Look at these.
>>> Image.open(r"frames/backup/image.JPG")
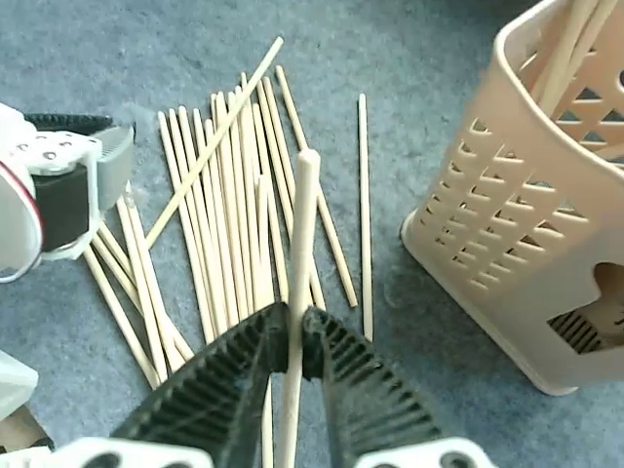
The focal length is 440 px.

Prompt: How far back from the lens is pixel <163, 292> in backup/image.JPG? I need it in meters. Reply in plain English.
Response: The camera is 0.271 m from pixel <163, 292> in backup/image.JPG.

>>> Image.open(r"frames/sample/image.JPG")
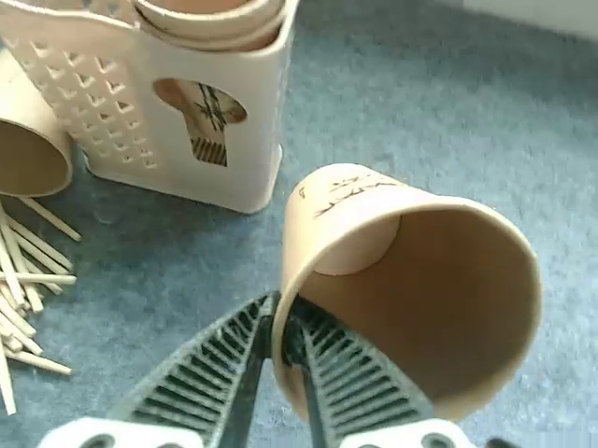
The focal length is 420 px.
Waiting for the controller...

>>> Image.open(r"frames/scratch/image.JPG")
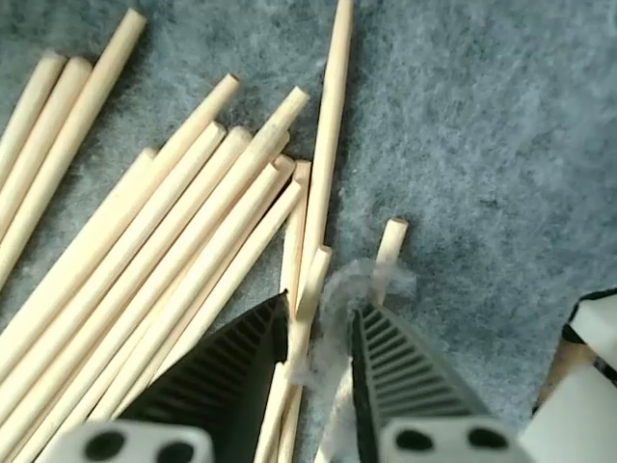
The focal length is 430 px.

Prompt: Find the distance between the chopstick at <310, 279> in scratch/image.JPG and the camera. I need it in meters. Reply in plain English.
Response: The depth is 0.128 m.

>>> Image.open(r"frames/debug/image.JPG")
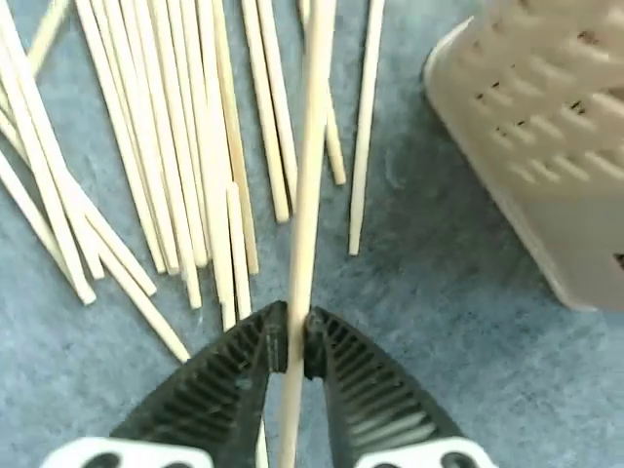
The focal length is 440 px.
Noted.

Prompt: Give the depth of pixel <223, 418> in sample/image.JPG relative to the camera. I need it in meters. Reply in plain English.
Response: Looks like 0.082 m.

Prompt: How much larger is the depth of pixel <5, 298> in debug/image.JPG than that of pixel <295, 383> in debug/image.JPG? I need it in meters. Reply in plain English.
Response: 0.059 m, approximately.

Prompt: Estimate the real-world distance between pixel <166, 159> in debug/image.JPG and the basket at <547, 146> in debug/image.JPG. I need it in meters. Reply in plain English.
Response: The distance is about 0.146 m.

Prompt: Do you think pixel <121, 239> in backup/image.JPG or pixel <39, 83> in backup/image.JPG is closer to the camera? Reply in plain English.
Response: The closer one is pixel <121, 239> in backup/image.JPG.

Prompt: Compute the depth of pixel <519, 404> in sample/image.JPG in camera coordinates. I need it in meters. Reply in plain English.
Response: Roughly 0.295 m.

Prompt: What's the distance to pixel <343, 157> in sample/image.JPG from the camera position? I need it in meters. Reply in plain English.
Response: The camera is 0.357 m from pixel <343, 157> in sample/image.JPG.

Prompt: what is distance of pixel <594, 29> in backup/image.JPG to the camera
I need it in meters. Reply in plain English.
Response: 0.175 m.

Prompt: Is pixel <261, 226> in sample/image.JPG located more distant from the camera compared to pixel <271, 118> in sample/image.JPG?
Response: Yes.

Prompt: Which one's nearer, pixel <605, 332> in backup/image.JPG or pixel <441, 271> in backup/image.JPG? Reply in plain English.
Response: That would be pixel <605, 332> in backup/image.JPG.

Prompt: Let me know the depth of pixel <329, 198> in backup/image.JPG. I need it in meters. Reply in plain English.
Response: Approximately 0.304 m.

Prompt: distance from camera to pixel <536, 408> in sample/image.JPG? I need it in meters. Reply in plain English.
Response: 0.295 m, roughly.

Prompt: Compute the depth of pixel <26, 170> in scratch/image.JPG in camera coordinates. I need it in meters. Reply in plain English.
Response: 0.120 m, roughly.

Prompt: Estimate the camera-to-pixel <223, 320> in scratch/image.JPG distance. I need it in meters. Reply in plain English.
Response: About 0.144 m from the camera.

